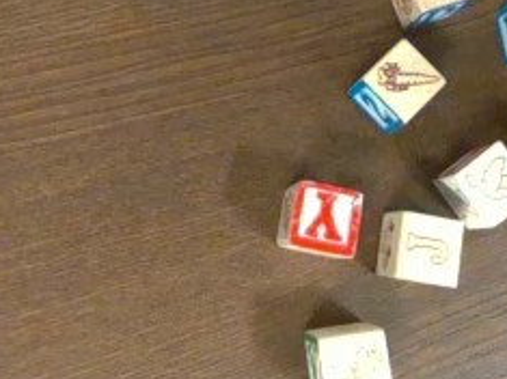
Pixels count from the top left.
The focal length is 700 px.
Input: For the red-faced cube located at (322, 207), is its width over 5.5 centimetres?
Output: nope
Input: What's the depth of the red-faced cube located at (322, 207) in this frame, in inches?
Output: approximately 12.4 inches
